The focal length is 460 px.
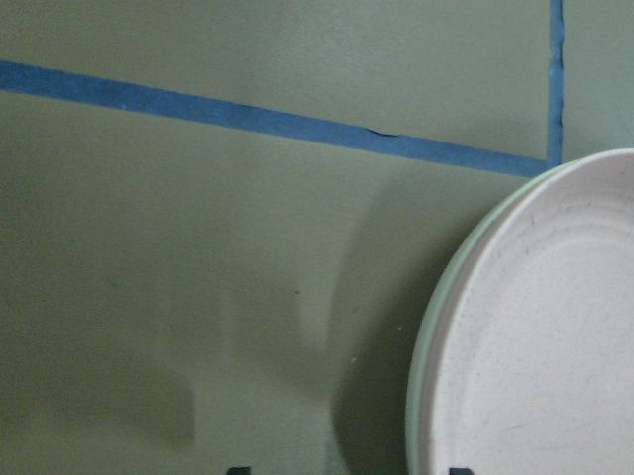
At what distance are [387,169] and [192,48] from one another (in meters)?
0.090

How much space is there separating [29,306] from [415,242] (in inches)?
5.78

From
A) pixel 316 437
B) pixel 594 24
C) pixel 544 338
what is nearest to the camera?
pixel 316 437

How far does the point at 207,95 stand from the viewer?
17.2 cm

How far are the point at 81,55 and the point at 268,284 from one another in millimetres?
104

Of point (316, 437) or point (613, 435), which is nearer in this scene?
point (316, 437)

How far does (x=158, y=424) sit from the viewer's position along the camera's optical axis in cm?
16.3

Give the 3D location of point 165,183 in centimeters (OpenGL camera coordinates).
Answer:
(-5.5, 2.0, -16.6)

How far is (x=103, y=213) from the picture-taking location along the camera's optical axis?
0.522 feet

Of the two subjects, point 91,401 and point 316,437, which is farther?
point 316,437

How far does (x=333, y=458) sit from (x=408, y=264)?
0.085 meters

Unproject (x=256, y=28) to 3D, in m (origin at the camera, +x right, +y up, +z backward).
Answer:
(-0.024, 0.082, -0.179)

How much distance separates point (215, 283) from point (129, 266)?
0.100 ft

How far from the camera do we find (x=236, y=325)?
173 millimetres

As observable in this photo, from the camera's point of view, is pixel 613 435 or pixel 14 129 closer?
pixel 14 129

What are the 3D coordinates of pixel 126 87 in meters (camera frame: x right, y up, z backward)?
(-0.068, 0.054, -0.163)

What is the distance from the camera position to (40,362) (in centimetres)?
15.2

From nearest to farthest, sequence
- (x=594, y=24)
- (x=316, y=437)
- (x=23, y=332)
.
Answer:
(x=23, y=332) → (x=316, y=437) → (x=594, y=24)

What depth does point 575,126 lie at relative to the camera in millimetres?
232

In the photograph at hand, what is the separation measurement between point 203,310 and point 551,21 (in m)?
0.216

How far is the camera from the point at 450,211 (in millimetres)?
206

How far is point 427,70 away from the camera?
0.204 metres

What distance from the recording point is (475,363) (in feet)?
0.631
